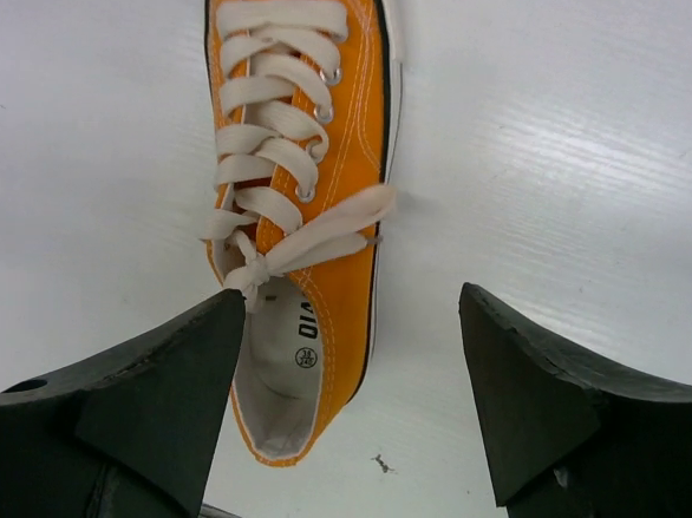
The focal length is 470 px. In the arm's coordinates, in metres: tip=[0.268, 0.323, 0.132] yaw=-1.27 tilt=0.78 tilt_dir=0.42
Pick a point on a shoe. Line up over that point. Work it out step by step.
Shoe: pixel (302, 54)
Spot straight below the gripper: (372, 266)
Error right in the picture ≈ -0.024 m
Error up in the picture ≈ 0.088 m
Picture right, in the arm's axes = (cos(yaw), sin(yaw)) = (cos(-1.27), sin(-1.27)) = (0.296, -0.955)
Picture up, in the arm's axes = (-sin(yaw), cos(yaw)) = (0.955, 0.296)
Move = error right × picture right + error up × picture up = -0.024 × (0.296, -0.955) + 0.088 × (0.955, 0.296) = (0.077, 0.049) m
Goal = tip + move = (0.268, 0.323) + (0.077, 0.049) = (0.345, 0.372) m
Distance to move = √(0.077² + 0.049²) = 0.091 m
Lined up before the move (within 0.02 m)? 0.091 ≥ 0.02, so no
